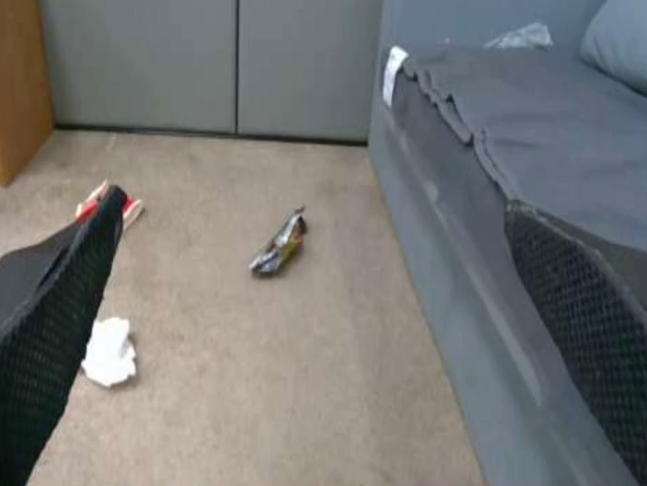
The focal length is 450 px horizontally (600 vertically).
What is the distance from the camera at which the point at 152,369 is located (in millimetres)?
665

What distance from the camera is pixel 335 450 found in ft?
1.98

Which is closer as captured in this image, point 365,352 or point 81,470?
point 81,470

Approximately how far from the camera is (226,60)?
1254 mm

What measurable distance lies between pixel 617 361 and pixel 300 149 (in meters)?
1.25

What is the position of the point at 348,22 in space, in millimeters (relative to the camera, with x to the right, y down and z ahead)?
(69, -462, 1246)

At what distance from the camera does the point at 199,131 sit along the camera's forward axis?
4.343 feet

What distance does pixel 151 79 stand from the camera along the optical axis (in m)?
1.25

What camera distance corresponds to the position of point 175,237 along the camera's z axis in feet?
3.04

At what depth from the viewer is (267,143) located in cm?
132.7

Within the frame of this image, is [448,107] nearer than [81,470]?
No

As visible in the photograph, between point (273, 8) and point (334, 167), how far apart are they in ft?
1.22

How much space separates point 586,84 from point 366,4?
60.3 centimetres

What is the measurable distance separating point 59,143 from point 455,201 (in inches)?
44.27

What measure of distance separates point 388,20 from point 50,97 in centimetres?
97.2

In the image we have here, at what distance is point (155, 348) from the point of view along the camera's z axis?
2.287 feet

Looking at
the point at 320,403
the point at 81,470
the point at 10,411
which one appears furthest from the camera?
the point at 320,403

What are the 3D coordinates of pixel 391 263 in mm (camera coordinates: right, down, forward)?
(138, 32, 937)

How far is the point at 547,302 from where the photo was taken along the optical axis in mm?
111

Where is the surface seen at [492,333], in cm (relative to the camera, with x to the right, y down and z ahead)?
(19.9, 8.1, 55.4)

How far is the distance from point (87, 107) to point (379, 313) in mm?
997

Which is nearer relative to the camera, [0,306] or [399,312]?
[0,306]

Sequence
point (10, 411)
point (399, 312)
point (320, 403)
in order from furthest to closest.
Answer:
point (399, 312) → point (320, 403) → point (10, 411)
